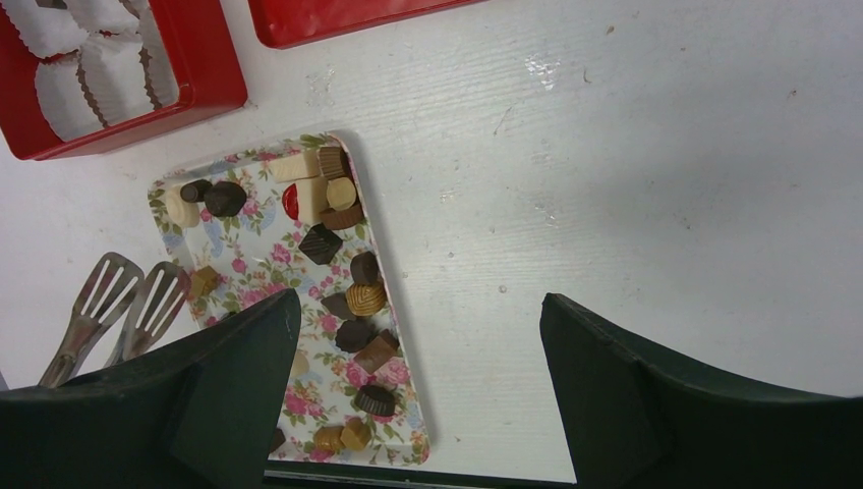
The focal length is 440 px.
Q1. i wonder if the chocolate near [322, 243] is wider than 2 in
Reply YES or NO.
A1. NO

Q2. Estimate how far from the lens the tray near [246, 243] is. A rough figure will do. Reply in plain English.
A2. From the viewpoint of this photo, the tray near [246, 243] is 15 in away.

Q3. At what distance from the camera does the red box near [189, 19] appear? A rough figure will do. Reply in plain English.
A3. From where the picture was taken, the red box near [189, 19] is about 12 in away.

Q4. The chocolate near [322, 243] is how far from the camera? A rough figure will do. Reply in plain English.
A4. Along the camera's viewing axis, the chocolate near [322, 243] is 14 in out.

